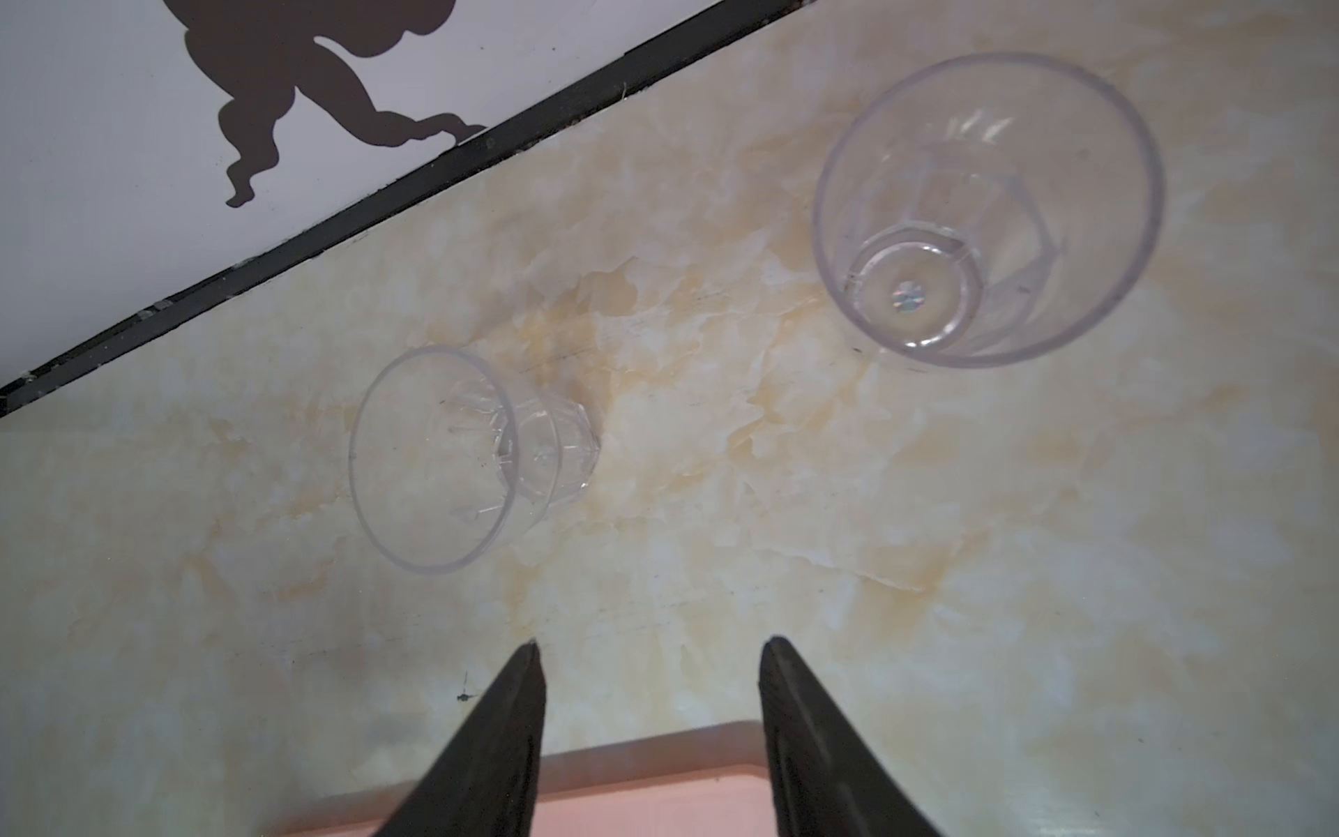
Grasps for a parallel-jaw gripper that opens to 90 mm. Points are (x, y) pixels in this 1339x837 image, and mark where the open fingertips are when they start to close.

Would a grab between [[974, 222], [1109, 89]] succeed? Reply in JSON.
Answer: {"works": true}

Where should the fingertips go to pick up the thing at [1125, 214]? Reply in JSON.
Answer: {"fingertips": [[805, 176], [888, 220]]}

